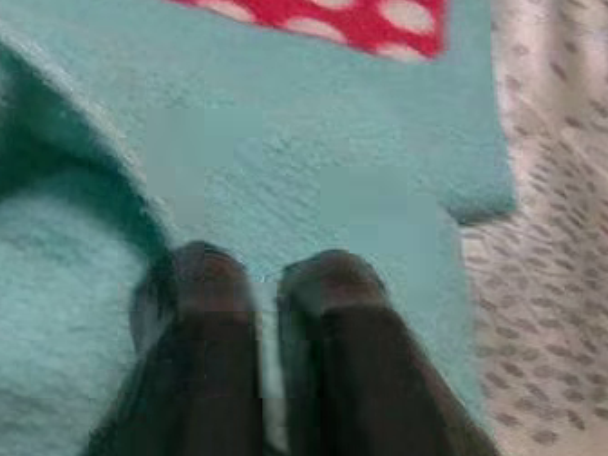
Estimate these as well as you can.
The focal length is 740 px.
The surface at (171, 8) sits 21.2 centimeters from the camera.
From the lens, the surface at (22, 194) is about 11.8 centimeters away.
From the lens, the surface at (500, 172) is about 20.4 centimeters away.
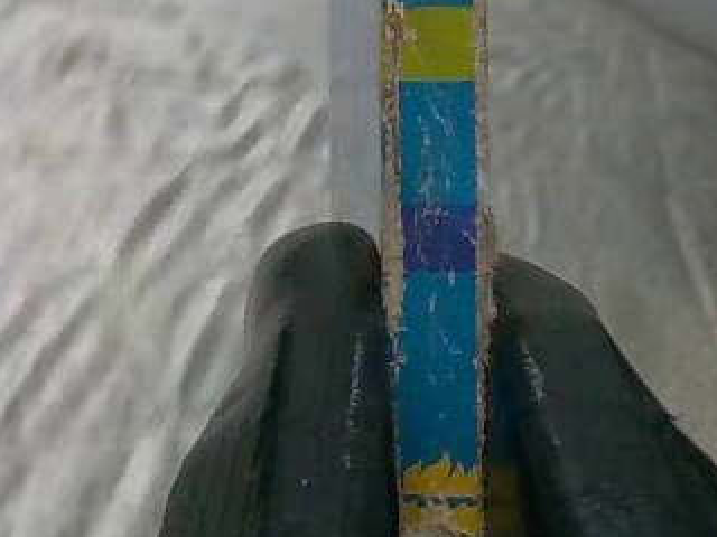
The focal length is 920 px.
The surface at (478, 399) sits 7.5 centimeters from the camera.
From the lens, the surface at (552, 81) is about 102.2 centimeters away.
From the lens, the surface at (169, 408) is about 45.5 centimeters away.
